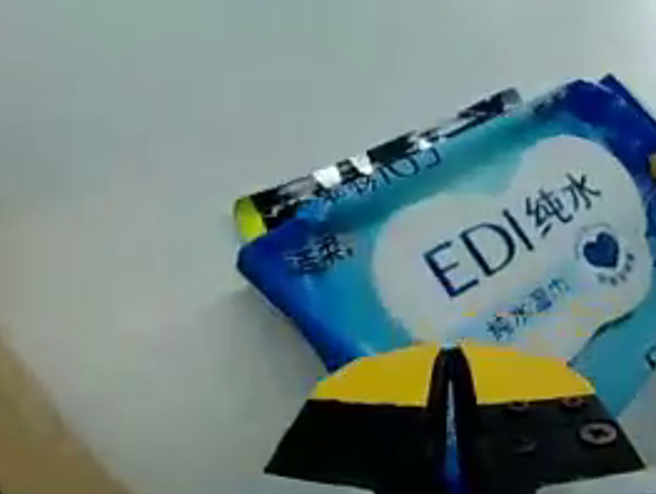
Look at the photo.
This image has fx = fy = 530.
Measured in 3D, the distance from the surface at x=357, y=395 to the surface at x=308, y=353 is 92 mm.
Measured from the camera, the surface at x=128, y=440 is 159 mm away.
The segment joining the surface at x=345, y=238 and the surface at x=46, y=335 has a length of 114 mm.
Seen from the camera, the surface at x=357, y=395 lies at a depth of 94 mm.
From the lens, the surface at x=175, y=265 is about 189 mm away.
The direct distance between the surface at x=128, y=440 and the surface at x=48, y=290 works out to 59 mm.
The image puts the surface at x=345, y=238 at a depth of 165 mm.
